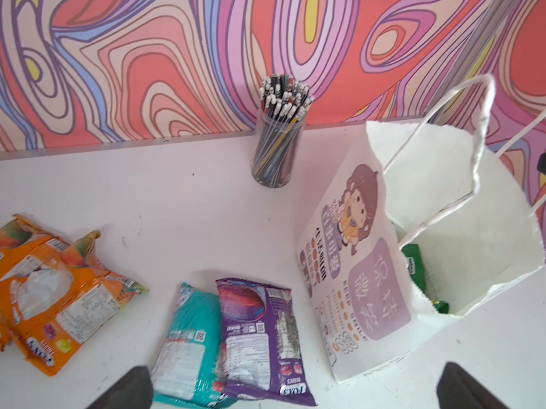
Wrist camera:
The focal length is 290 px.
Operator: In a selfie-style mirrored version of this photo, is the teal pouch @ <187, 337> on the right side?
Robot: yes
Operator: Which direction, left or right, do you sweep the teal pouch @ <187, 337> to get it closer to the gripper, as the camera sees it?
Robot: right
